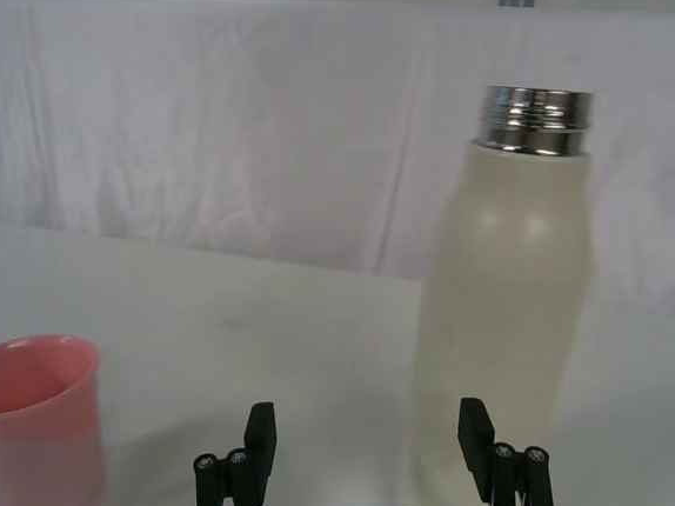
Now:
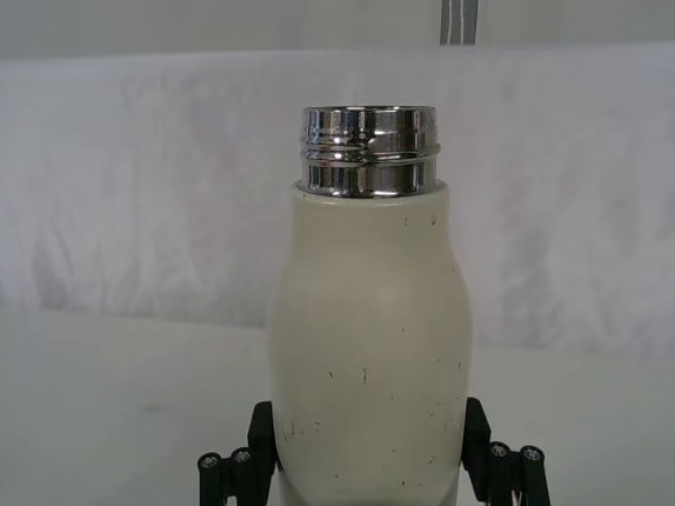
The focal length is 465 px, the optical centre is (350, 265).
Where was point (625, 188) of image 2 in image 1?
[673, 158]
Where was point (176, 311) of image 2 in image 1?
[231, 247]
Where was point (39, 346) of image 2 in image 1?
[113, 267]
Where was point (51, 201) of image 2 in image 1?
[118, 134]
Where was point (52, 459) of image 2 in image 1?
[151, 357]
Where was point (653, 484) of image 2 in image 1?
out of view
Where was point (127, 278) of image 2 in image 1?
[186, 213]
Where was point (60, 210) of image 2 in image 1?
[126, 143]
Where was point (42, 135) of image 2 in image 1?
[115, 69]
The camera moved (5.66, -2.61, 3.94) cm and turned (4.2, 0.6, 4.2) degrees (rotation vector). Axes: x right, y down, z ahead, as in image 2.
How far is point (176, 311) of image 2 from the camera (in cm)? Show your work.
Match in image 1: (231, 247)
Lens distortion: small
With the camera's turn undone = (231, 247) rotated by (-4.2, -0.6, -4.2) degrees = (226, 290)
Shift in x = 226 − 176 = 50 px
Pixels from centre = 226 − 350 = -124 px
Depth = (focal length × move right − pixels from centre × move ahead) ÷ shift = (465 × 5.66 − (-124) × 3.94) ÷ 50 = (2631.9 − (-488.56)) ÷ 50 = 3120.46 ÷ 50 = 62.4 cm
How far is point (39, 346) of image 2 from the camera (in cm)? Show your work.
Match in image 1: (113, 267)
Lens distortion: small
With the camera's turn undone = (113, 267) rotated by (-4.2, -0.6, -4.2) degrees = (108, 319)
Shift in x = 108 − 39 = 69 px
Pixels from centre = 108 − 350 = -242 px
Depth = (focal length × move right − pixels from centre × move ahead) ÷ shift = (465 × 5.66 − (-242) × 3.94) ÷ 69 = (2631.9 − (-953.48)) ÷ 69 = 3585.38 ÷ 69 = 52.0 cm
